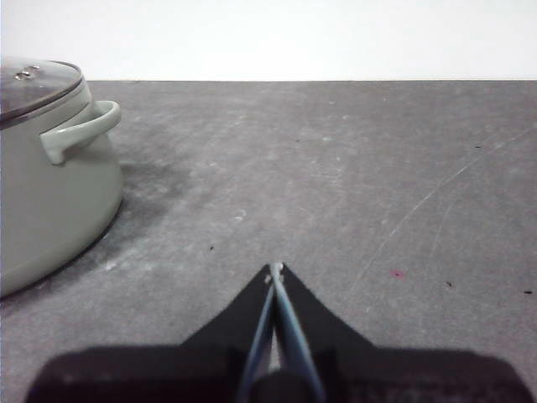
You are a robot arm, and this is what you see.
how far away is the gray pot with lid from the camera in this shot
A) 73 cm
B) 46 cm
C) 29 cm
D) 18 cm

C

